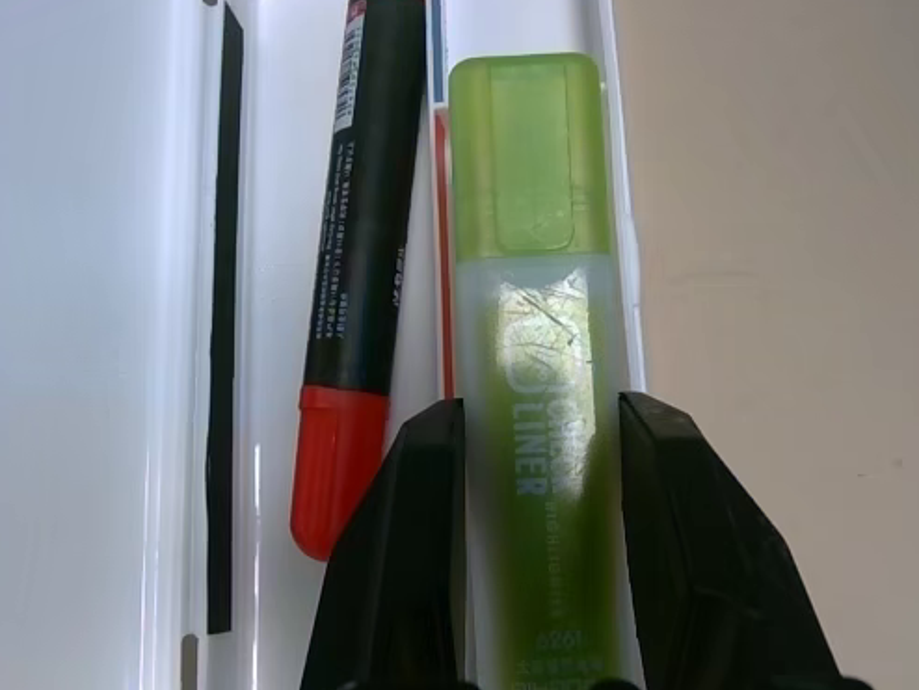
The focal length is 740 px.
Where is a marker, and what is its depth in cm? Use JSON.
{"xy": [380, 90], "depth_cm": 14.7}
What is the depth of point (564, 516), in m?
0.12
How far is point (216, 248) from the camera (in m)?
0.15
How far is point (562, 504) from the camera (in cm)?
11.6
